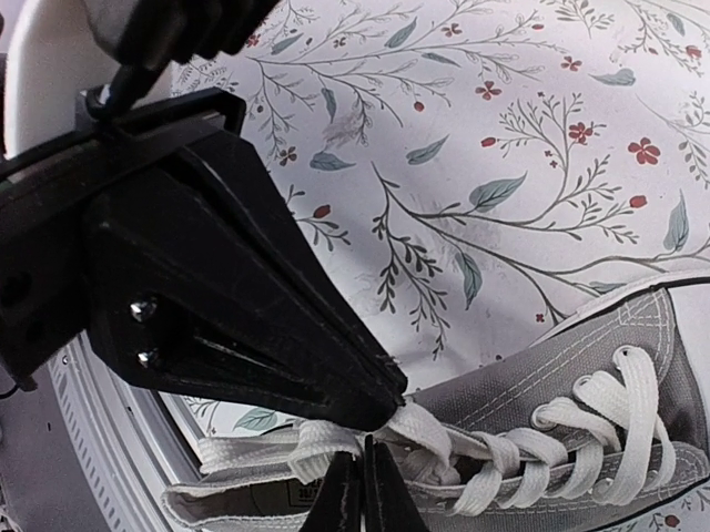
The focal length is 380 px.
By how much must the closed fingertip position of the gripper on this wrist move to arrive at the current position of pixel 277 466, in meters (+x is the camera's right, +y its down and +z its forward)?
(-0.029, 0.018, 0.024)

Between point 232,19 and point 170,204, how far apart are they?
38 millimetres

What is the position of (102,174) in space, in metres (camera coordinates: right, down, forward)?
(-0.052, -0.018, 0.063)

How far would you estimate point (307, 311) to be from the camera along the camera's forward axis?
0.08 m

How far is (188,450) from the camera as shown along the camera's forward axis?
8.52 inches

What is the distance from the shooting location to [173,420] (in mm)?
227

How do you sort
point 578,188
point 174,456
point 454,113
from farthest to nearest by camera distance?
point 174,456 → point 454,113 → point 578,188

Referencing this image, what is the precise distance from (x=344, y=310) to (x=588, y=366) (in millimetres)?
81

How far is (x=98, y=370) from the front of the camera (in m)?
0.28

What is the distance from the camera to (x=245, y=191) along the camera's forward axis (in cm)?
8.4

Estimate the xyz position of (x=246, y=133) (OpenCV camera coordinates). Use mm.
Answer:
(-83, -98, 265)

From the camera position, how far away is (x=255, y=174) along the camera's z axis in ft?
0.29

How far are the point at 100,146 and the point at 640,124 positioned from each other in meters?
0.22

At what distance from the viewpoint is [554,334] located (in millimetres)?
128

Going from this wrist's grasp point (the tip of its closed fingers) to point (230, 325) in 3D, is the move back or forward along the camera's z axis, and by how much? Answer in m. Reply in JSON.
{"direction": "back", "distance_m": 0.022}

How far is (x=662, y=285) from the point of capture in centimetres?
10.6

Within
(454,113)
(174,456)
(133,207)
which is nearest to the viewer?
(133,207)

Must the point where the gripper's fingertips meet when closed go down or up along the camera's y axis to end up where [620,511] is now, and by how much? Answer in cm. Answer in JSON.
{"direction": "down", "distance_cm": 3.3}

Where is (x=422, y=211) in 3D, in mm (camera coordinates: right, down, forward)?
(33, -27, 189)

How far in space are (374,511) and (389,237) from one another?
14.3 cm

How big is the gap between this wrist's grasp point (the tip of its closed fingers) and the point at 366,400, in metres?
0.03

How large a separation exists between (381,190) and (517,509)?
164mm

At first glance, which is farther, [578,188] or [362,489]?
[578,188]

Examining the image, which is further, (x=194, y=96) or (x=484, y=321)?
(x=484, y=321)

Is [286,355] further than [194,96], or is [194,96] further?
[194,96]

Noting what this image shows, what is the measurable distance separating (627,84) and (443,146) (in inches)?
4.54

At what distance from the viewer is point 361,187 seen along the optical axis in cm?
20.8
